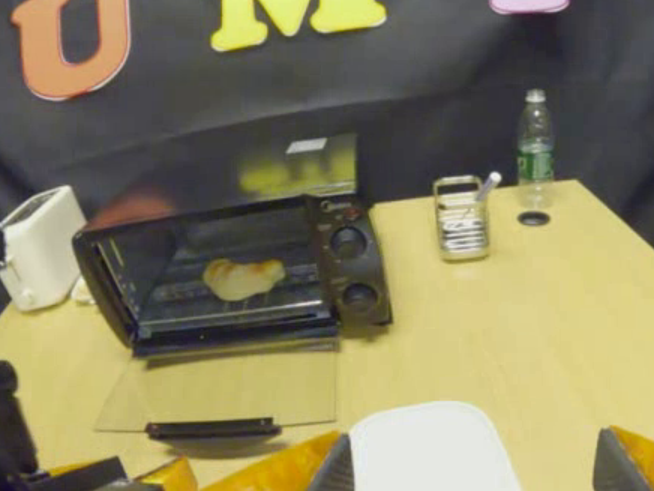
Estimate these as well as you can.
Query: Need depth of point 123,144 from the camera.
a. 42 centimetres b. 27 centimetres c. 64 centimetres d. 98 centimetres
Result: d. 98 centimetres
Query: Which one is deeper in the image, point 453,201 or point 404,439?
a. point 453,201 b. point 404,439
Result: a. point 453,201
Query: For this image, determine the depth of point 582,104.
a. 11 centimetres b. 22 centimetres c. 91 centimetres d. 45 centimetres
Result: c. 91 centimetres
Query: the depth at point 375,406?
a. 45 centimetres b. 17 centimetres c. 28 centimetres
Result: a. 45 centimetres
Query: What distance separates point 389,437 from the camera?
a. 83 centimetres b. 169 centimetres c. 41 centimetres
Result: c. 41 centimetres
